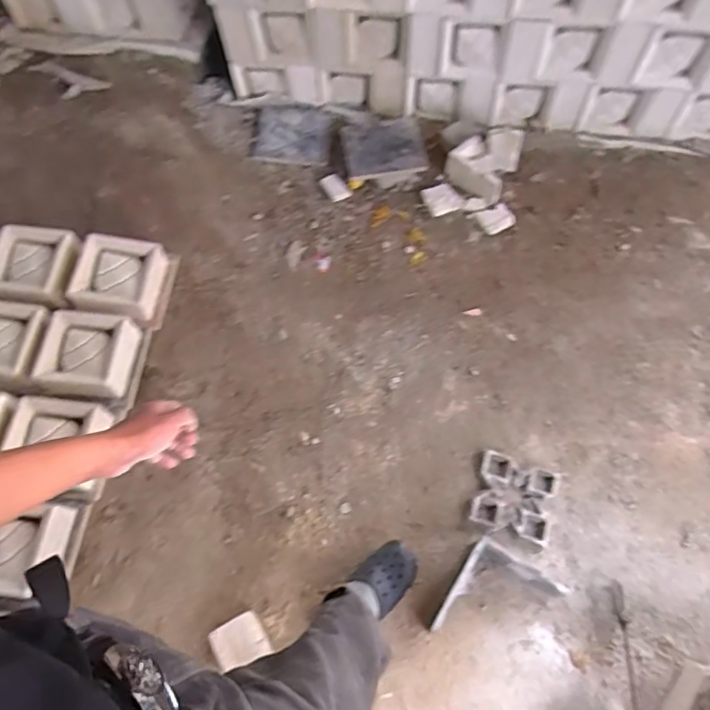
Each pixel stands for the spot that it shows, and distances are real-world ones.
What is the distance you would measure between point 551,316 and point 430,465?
1.928ft

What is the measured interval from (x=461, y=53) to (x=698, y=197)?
0.899 meters

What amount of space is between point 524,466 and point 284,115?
57.55 inches

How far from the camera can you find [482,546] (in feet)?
4.012

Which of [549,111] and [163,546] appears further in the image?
[549,111]

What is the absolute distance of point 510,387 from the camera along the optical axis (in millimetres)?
1504

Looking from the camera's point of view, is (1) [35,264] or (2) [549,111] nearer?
(1) [35,264]

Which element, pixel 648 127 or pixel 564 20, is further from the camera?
pixel 648 127

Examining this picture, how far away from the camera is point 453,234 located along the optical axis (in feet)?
5.724

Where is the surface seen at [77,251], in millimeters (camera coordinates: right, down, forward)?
(-801, -299, 1574)

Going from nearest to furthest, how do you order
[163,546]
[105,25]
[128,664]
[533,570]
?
1. [128,664]
2. [533,570]
3. [163,546]
4. [105,25]

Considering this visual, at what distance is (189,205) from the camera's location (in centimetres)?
177.1

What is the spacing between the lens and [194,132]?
1.908 m

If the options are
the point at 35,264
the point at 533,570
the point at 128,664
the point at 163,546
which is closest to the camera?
the point at 128,664

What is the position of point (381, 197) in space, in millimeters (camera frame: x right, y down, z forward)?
(90, -528, 1825)

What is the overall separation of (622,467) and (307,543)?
82.5 centimetres

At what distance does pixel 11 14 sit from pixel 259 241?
117.0 centimetres

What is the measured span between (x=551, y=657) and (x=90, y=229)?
167.8 cm

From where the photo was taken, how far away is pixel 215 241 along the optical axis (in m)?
1.741

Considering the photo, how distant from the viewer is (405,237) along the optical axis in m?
1.757

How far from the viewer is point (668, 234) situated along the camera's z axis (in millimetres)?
1718

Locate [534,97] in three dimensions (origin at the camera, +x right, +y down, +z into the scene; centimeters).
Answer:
(61.7, -88.7, 187.9)

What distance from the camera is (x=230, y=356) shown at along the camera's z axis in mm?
1574
